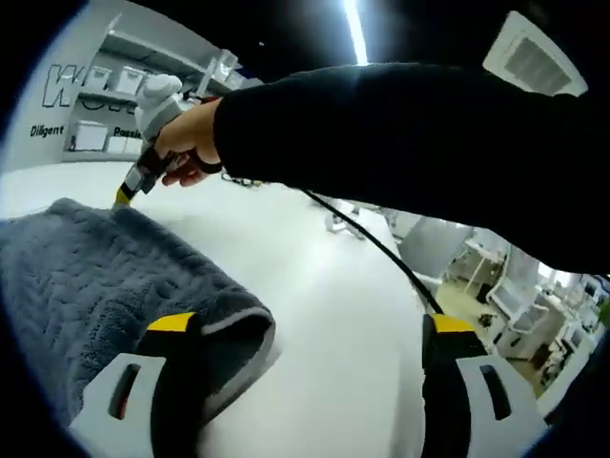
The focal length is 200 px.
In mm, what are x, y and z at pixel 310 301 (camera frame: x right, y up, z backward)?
(2, -76, -202)

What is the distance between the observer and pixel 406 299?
0.262 m

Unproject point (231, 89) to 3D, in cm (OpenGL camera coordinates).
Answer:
(-104.7, 188.5, -211.1)

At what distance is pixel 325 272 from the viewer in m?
0.281

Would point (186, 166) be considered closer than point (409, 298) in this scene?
Yes

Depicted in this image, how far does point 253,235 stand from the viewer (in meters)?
0.332

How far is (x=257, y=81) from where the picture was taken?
3.030 m

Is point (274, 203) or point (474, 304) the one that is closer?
point (274, 203)

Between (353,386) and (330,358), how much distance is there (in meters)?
0.031

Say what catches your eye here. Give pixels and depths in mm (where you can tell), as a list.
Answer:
- black sleeve [410, 153]
- white counter [315, 286]: 233 mm
- black cable [384, 247]
- grey towel [91, 286]

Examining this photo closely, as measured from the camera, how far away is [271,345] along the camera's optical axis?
0.123m

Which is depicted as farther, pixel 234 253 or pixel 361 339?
pixel 234 253

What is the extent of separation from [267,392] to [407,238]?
1.102 meters

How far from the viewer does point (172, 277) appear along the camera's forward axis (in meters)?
0.141

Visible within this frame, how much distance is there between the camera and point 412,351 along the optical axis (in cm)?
15.2

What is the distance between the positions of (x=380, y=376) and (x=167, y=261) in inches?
8.25

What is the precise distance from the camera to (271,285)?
20.8 cm

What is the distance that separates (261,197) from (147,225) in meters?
0.518
